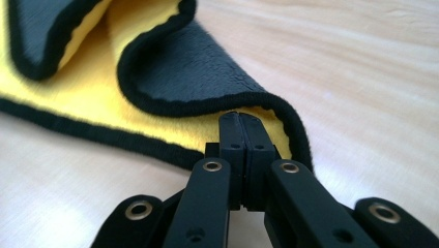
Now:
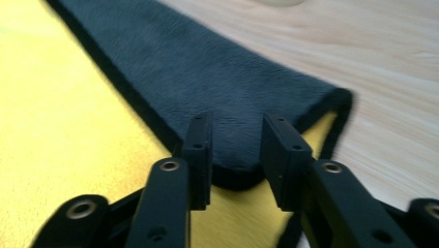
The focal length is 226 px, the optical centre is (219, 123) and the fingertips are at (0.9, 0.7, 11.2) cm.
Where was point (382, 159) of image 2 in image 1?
[342, 134]
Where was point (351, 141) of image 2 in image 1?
[308, 115]
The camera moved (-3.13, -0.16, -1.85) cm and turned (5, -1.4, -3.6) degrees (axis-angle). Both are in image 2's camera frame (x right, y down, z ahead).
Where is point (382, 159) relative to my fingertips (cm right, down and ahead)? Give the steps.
Same point in image 1: (342, 134)
Lens distortion: small
With the camera's turn undone = (342, 134) rotated by (-5, 1.4, 3.6) degrees = (349, 162)
Disparity in x = 349 − 382 = -33 px
Pixels from centre = 349 − 219 = 130 px
Depth = (focal length × move right − pixels from centre × move ahead) / disparity = (226 × (-3.13) − 130 × (-1.85)) / (-33) = (-707.38 − (-240.5)) / (-33) = -466.88 / (-33) = 14.1 cm
Right of the camera ≈ 10.3 cm
Down from the camera ≈ 2.3 cm
Offset = (right, down, depth) − fingertips = (10.3, 2.3, 14.1) − (0.9, 0.7, 11.2) = (9.4, 1.6, 2.9) cm
Would closing now pinch that exact spot? no
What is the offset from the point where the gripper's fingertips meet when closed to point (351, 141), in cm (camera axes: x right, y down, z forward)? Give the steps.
Same point in image 1: (308, 115)
Lens distortion: small
With the camera's turn undone = (308, 115) rotated by (-5, 1.4, 3.6) degrees = (314, 141)
Disparity in x = 314 − 351 = -37 px
Pixels from centre = 314 − 219 = 95 px
Depth = (focal length × move right − pixels from centre × move ahead) / disparity = (226 × (-3.13) − 95 × (-1.85)) / (-37) = (-707.38 − (-175.75)) / (-37) = -531.63 / (-37) = 14.4 cm
Right of the camera = (x − centre x) × depth / focal length = (351 − 219) × 14.4 / 226 = 8.4 cm
Down from the camera = (y − centre y) × depth / focal length = (141 − 123) × 14.4 / 226 = 1.1 cm
Offset = (right, down, depth) − fingertips = (8.4, 1.1, 14.4) − (0.9, 0.7, 11.2) = (7.5, 0.4, 3.2) cm
Would closing now pinch that exact spot? no
